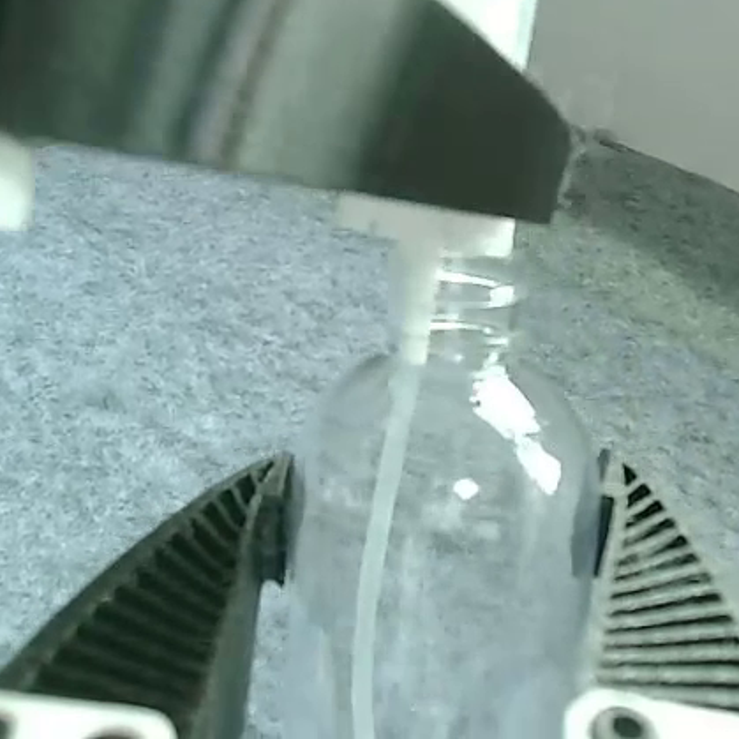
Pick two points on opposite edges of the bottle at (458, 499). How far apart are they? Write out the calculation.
Real span: about 4.3 cm
Edges: (295, 493), (596, 505)
Span in the image = sqrt((596 - 295)^2 + (505 - 493)^2) = 301 px
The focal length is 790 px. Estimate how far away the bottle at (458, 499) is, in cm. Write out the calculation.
Depth = focal length * real span / span in the image = 790 * 4.3 / 301 = 11.3 cm
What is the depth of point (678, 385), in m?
0.320
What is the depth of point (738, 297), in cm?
37.3
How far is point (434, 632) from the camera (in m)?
0.110
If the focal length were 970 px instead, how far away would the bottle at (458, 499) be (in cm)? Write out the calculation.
Depth = focal length * real span / span in the image = 970 * 4.3 / 301 = 13.9 cm
